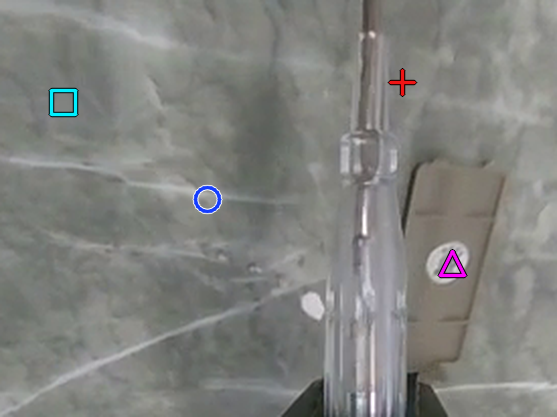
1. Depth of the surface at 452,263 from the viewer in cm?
It's 19cm away.
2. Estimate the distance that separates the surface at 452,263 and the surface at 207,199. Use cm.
It comes to 6cm.
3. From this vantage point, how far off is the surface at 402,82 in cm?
17cm, roughly.
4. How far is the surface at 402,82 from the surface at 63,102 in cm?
Around 7cm.
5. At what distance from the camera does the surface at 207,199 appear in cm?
It's about 18cm away.
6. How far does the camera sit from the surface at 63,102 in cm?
The depth is 16cm.
